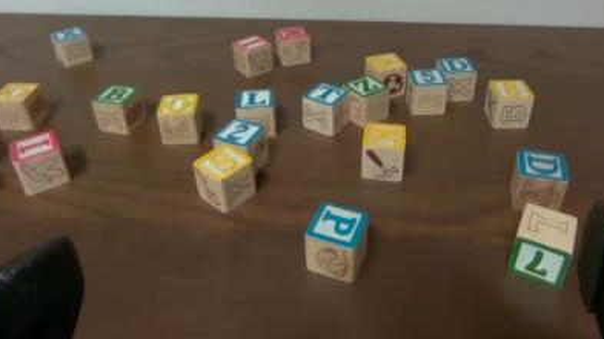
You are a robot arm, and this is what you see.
Cutting a strip off one side of this photo to lose the block at (x=337, y=241) but keep the baseball-face cube at (x=225, y=167), which side should I cut, left or right?

right

Would pulling the block at (x=337, y=241) toward the baseball-face cube at (x=225, y=167) mean dragging it to the left in the image?

yes

